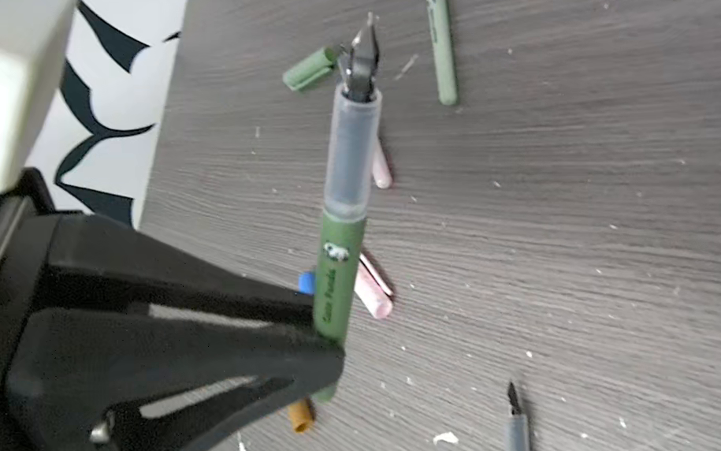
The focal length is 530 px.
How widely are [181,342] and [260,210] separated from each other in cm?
32.6

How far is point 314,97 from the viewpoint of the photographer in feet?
1.406

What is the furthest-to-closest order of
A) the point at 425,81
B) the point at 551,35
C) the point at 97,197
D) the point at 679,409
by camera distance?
the point at 97,197, the point at 425,81, the point at 551,35, the point at 679,409

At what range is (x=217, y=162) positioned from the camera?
1.785 feet

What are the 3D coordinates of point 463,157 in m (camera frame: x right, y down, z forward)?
(0.060, -0.037, 0.297)

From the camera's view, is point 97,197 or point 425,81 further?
point 97,197

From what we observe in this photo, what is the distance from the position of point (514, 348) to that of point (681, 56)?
0.146 m

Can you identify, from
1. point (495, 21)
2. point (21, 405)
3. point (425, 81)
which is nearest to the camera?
point (21, 405)

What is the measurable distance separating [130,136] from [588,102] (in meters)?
0.637

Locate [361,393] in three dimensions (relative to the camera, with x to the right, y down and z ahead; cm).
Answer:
(0.3, 9.6, 33.2)

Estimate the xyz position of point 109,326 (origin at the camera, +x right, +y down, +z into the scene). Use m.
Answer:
(-0.060, 0.023, 0.141)

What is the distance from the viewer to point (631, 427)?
0.675 feet

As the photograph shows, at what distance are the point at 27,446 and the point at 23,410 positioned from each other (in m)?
0.014

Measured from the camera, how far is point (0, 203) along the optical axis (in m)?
0.169

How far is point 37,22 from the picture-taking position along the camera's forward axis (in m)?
0.097

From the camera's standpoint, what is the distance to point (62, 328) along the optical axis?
13.6 cm

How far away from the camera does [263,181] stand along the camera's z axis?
467 millimetres

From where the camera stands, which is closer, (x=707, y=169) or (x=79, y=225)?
(x=79, y=225)

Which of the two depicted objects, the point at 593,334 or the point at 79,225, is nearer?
the point at 79,225

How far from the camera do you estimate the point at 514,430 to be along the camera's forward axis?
23.7 cm

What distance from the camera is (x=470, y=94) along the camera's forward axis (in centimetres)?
30.1

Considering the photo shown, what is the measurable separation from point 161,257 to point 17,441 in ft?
0.170

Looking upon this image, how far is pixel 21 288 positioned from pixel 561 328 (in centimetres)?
20.0
